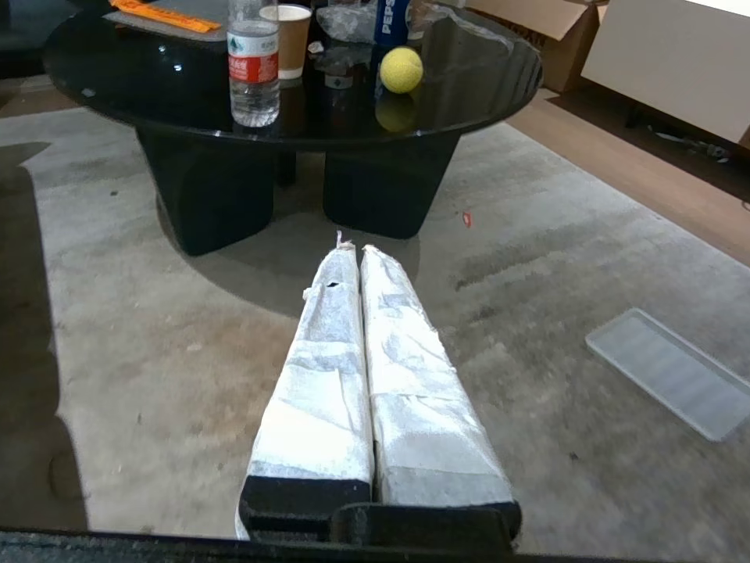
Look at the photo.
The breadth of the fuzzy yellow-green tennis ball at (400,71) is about 0.2 ft.
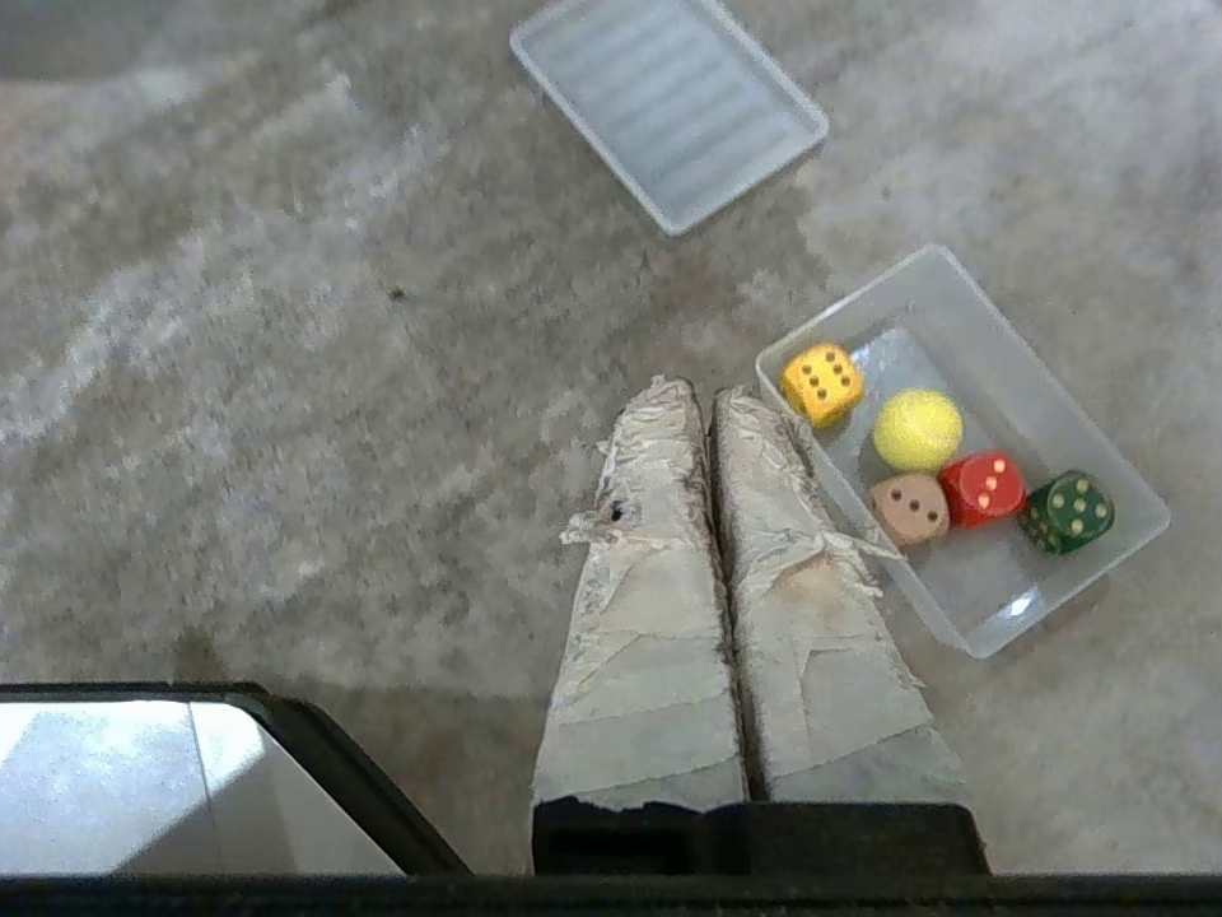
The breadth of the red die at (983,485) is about 0.2 ft.
